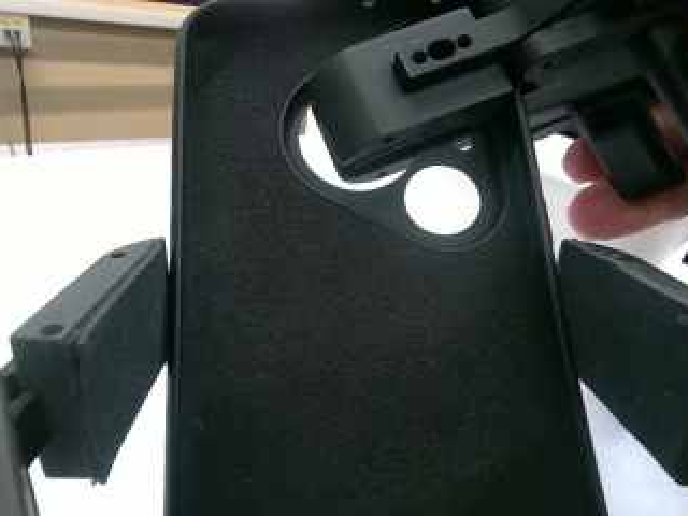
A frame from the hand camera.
Please tell me the depth of pixel (188, 123) as seen from the camera. 4 in
Tell me if pixel (641, 394) is farther away than pixel (618, 147). (yes/no) no
hey which is further back, pixel (93, 459) or pixel (222, 121) pixel (222, 121)
Quick one: depth of pixel (338, 474)? 3 in
